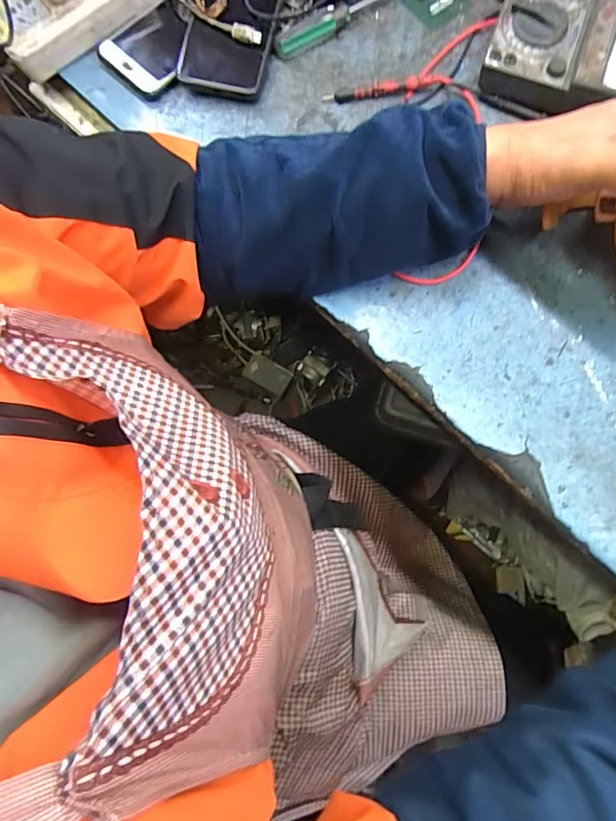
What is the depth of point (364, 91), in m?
0.444
